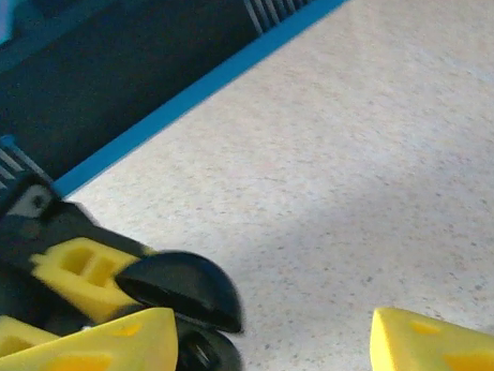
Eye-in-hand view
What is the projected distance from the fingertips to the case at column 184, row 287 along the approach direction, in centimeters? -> 3.0
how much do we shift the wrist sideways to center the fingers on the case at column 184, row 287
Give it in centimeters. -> left 2.6
